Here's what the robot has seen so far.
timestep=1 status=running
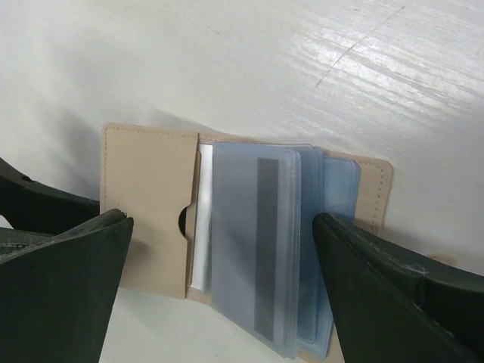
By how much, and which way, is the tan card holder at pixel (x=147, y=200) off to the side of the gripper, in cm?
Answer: About 4.5cm to the left.
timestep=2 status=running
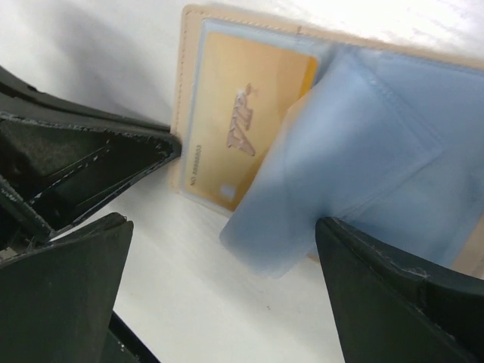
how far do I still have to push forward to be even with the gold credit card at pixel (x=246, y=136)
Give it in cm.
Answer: Something like 3.8cm.
